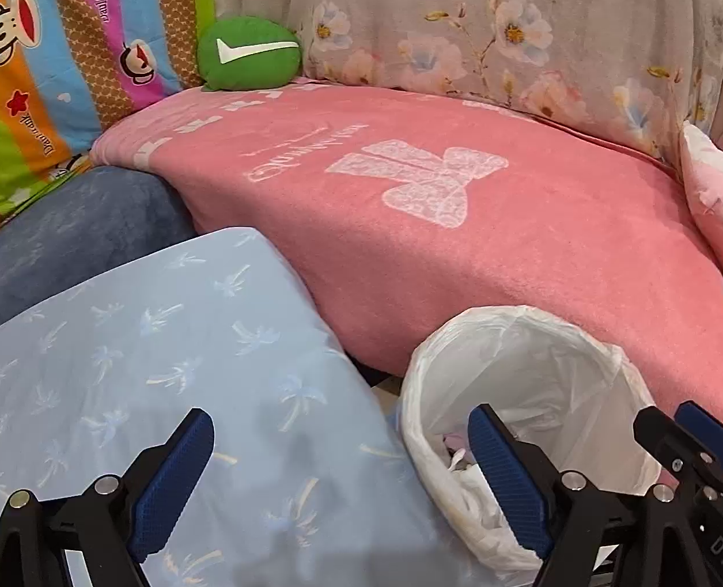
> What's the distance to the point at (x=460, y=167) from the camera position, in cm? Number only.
50.9
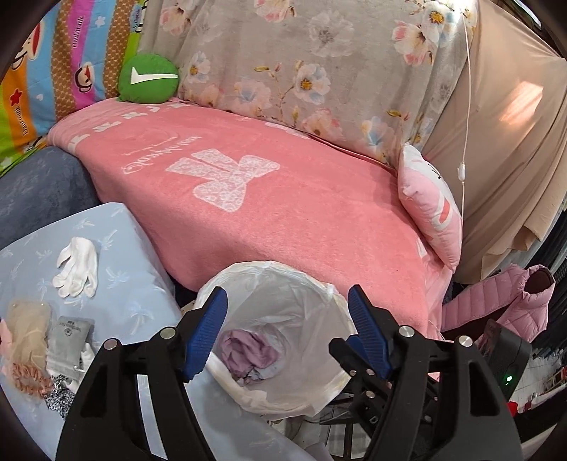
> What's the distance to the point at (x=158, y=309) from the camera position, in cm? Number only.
26.0
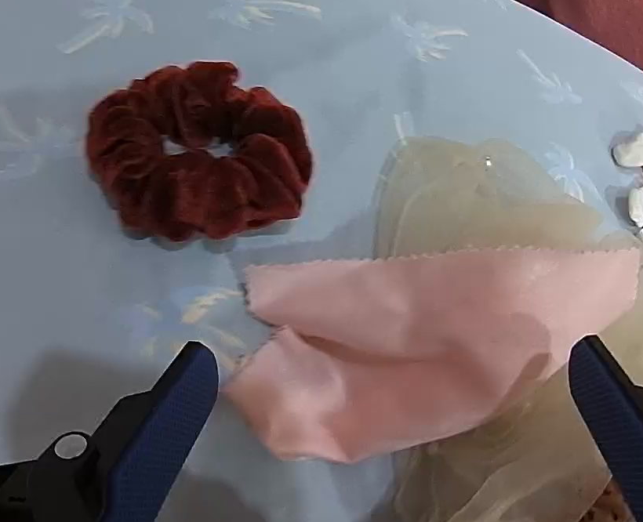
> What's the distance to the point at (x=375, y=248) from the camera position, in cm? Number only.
18.1
